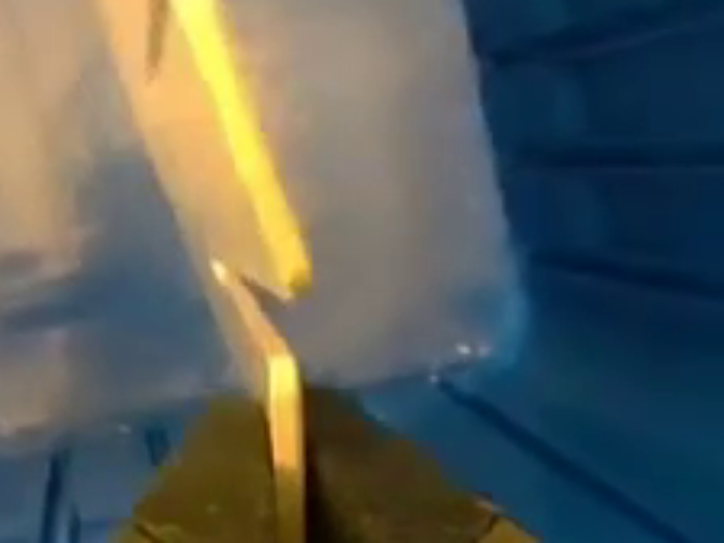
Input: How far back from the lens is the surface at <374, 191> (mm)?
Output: 268 millimetres
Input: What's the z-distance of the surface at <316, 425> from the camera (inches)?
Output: 3.7 inches
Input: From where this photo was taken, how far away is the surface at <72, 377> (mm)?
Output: 253 millimetres
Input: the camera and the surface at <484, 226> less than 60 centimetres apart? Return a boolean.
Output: true
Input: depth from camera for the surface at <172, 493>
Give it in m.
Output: 0.077 metres
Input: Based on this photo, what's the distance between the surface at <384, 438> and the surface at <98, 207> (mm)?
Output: 178 millimetres
